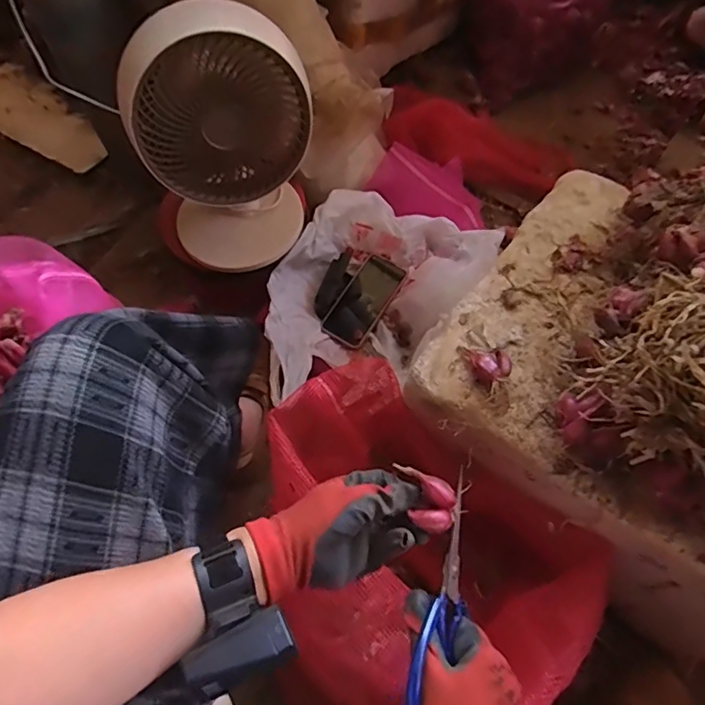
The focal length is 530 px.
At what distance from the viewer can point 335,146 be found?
0.924 metres

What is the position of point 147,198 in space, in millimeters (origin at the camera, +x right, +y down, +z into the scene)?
(-455, -343, 1177)

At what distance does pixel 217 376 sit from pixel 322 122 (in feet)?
1.591

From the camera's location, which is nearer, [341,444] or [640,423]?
[640,423]

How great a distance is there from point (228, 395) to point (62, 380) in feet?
1.030

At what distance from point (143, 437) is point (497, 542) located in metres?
0.455

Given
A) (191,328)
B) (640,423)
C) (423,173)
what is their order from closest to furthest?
(640,423) → (191,328) → (423,173)

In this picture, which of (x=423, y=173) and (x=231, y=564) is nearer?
(x=231, y=564)

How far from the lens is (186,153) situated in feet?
2.262

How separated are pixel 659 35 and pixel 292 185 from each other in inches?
45.14

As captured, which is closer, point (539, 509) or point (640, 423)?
point (640, 423)

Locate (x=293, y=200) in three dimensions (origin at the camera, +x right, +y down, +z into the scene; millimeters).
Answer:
(-101, -262, 916)

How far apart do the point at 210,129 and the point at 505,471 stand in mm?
550

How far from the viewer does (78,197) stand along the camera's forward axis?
1229 millimetres

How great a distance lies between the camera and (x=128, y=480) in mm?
389

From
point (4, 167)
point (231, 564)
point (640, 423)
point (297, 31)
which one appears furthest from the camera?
point (4, 167)

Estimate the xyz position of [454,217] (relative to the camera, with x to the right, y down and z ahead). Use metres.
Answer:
(0.185, -0.243, 0.956)

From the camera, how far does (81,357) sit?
0.393 m

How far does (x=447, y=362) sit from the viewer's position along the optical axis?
58.5 centimetres

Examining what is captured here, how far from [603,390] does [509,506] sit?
180mm

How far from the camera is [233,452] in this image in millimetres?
740

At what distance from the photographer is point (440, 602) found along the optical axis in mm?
414

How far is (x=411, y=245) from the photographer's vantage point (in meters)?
0.934
